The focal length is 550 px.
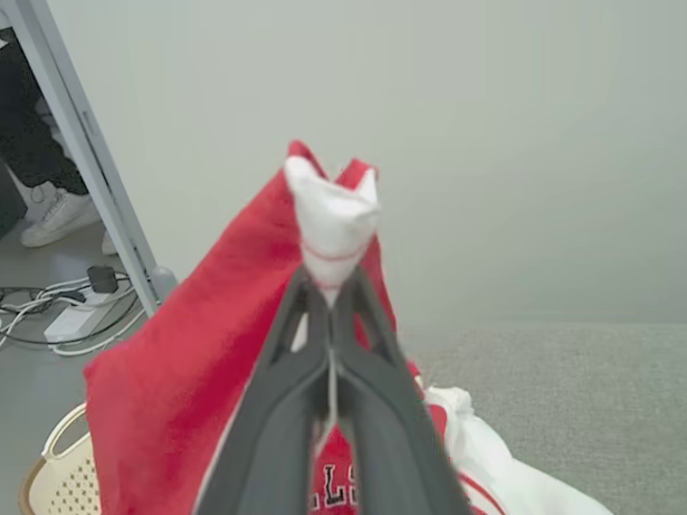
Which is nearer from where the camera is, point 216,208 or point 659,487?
point 659,487

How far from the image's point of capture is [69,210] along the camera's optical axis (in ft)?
5.986

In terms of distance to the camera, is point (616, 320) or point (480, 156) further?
point (616, 320)

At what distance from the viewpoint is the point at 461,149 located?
641 millimetres

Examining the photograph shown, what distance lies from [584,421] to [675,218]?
0.408 m

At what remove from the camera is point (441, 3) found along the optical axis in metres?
0.561

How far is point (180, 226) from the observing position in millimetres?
825

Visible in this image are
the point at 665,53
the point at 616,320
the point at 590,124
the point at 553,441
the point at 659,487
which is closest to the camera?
the point at 659,487

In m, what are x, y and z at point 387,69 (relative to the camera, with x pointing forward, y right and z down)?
(0.614, 0.049, -0.214)

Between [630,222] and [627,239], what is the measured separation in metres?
0.023

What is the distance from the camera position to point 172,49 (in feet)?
2.194

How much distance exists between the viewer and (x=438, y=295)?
769 millimetres

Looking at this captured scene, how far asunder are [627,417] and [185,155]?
62.5cm

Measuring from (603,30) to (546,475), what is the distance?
1.461 feet

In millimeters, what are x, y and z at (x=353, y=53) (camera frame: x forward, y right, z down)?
(614, 11, -233)

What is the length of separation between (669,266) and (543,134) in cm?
22.8

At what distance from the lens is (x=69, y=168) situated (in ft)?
5.482

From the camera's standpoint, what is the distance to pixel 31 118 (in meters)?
1.590

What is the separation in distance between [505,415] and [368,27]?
0.442 metres

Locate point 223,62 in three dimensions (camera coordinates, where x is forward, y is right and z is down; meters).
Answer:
(0.661, -0.146, -0.240)

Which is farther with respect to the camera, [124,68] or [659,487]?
[124,68]

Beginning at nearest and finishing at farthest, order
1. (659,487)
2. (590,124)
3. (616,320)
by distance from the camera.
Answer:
(659,487) → (590,124) → (616,320)

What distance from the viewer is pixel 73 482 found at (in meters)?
0.677
